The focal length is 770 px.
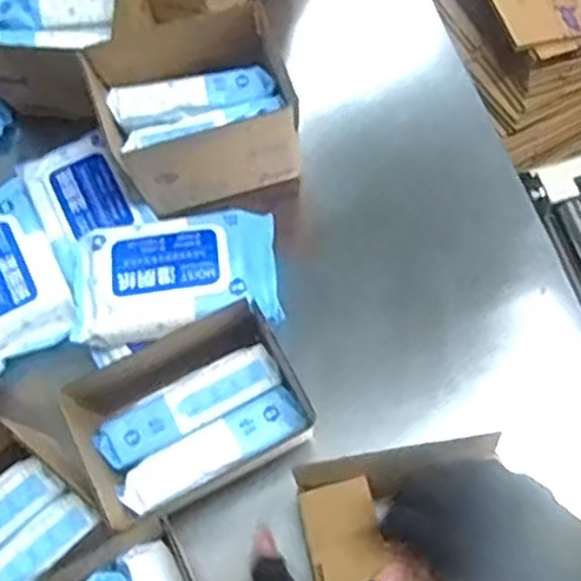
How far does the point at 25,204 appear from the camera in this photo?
2.549 feet

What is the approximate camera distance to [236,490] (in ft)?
2.27

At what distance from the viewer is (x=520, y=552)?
466mm

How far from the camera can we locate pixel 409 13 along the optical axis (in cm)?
92.6

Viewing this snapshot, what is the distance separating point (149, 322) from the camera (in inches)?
26.83

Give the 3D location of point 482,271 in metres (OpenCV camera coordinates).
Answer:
(0.186, -0.018, 0.740)

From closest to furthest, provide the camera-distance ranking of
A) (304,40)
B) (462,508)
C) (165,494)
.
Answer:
(462,508) → (165,494) → (304,40)

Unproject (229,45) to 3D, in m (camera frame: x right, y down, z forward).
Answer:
(-0.057, -0.227, 0.717)

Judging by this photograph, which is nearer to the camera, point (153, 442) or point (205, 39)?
point (153, 442)

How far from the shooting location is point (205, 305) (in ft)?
2.22

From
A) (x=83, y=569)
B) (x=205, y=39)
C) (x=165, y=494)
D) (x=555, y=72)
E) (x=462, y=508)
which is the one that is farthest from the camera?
(x=555, y=72)

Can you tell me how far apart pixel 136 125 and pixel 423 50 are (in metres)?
0.36

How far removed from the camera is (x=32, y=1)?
0.77 m

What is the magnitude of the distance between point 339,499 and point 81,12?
20.56 inches

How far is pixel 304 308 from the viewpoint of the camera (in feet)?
2.39

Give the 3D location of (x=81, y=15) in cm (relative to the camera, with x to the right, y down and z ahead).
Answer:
(-20.3, -26.7, 75.9)

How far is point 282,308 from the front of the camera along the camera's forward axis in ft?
2.37

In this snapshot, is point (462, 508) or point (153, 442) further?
point (153, 442)

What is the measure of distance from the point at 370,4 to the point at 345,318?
45.5cm

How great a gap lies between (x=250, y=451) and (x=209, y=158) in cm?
27.9

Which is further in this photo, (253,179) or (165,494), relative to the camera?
(253,179)

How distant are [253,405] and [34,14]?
0.46 m

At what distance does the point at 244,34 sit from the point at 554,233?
0.36m
